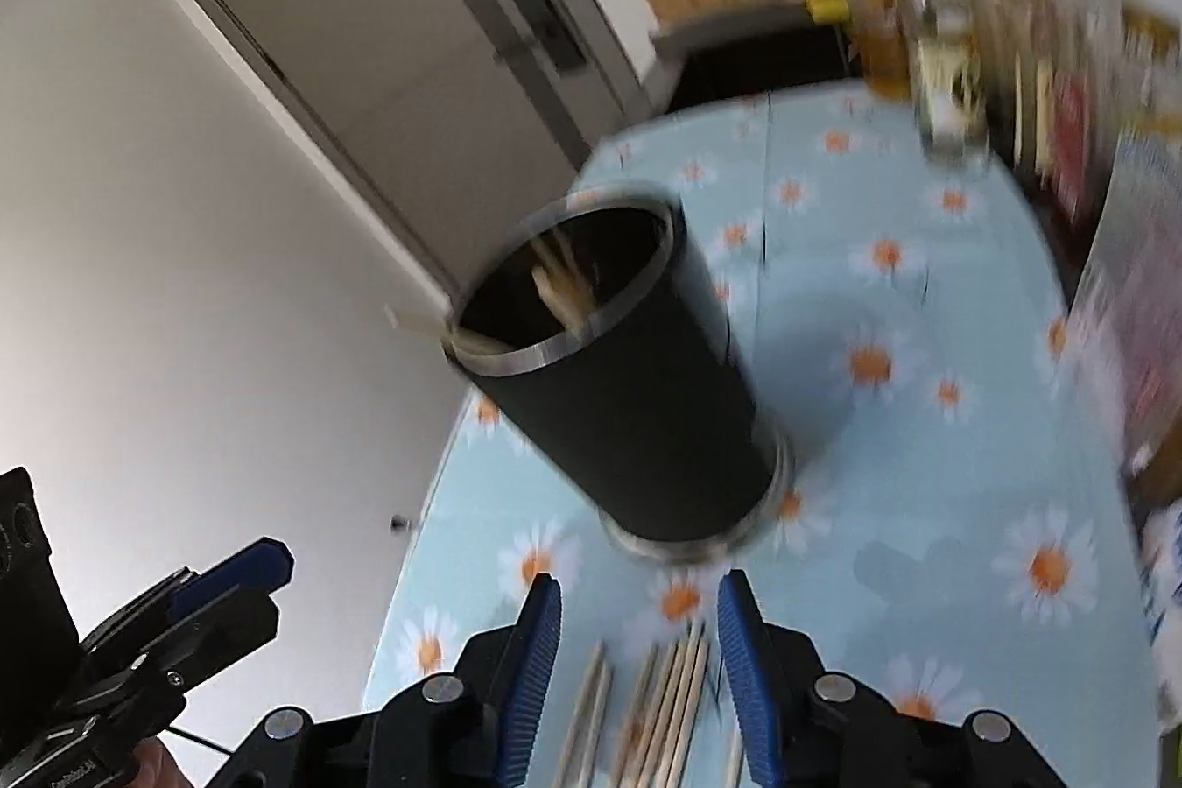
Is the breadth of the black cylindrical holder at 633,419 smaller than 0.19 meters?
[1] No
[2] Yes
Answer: 2
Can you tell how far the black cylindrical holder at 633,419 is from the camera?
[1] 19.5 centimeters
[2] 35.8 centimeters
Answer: 1
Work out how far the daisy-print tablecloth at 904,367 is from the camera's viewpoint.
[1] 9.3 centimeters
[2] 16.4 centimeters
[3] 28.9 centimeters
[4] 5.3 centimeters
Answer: 3
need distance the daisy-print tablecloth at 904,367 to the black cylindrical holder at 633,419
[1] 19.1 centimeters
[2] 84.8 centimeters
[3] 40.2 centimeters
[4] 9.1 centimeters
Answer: 1
